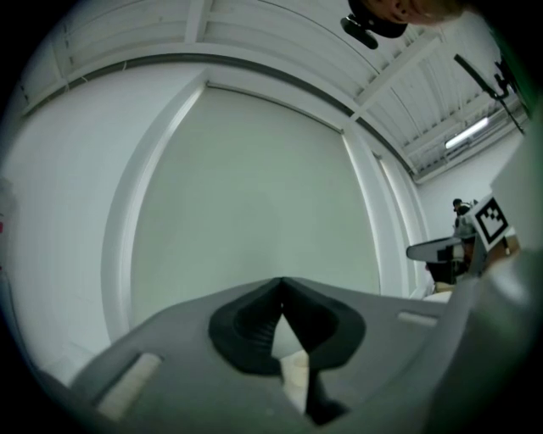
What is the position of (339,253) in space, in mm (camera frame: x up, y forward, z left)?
(-225, 705, -397)

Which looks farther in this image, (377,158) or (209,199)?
(377,158)

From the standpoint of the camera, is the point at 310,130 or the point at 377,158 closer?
the point at 310,130

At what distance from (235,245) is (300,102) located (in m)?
1.557

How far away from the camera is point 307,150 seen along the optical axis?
3.096 ft

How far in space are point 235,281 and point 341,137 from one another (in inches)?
73.28

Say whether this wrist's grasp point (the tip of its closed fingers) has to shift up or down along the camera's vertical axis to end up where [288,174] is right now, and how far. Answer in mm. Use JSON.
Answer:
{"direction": "up", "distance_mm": 311}

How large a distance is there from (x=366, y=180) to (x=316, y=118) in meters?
0.905

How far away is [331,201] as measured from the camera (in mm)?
834

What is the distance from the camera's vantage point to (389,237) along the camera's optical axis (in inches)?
34.42

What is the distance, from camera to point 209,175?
1.866 ft

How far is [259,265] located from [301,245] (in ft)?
0.780

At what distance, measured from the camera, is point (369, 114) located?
123.3cm

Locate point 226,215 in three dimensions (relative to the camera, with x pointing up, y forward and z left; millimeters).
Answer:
(1, 538, 208)

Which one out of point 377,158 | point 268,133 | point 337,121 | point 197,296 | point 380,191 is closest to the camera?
point 197,296

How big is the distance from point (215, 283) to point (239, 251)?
16.0cm

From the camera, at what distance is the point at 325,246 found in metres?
0.680

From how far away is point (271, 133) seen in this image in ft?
2.801

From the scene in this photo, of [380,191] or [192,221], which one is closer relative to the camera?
[192,221]

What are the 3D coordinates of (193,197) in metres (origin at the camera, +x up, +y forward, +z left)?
(0.079, 0.506, 0.351)

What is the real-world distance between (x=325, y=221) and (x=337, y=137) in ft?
3.998

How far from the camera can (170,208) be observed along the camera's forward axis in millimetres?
452

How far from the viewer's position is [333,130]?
1.351 meters

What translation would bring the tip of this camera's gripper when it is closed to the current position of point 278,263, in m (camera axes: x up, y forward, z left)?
(-0.159, 0.442, -0.014)

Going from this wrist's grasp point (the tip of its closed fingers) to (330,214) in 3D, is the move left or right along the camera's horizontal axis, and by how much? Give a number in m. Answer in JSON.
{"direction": "right", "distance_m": 0.357}

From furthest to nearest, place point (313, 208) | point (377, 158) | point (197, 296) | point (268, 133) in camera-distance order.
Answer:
point (377, 158) > point (268, 133) > point (313, 208) > point (197, 296)

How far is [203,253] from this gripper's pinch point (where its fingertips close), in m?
0.455
